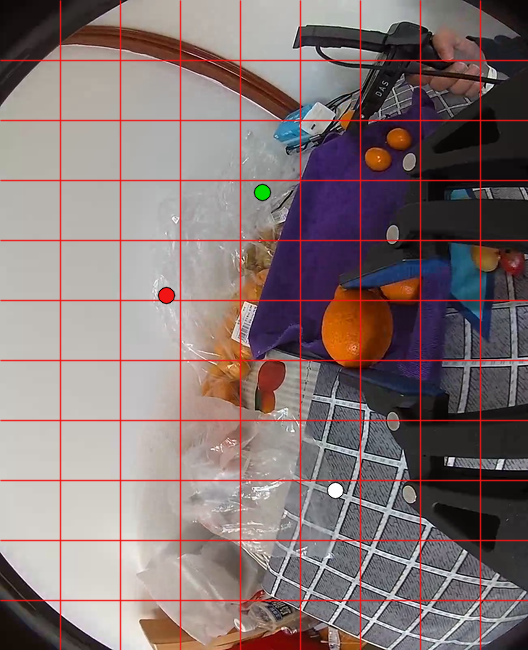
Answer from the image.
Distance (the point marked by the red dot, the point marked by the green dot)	24.7 centimeters
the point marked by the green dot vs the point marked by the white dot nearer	the point marked by the white dot
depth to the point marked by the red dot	32.1 centimeters
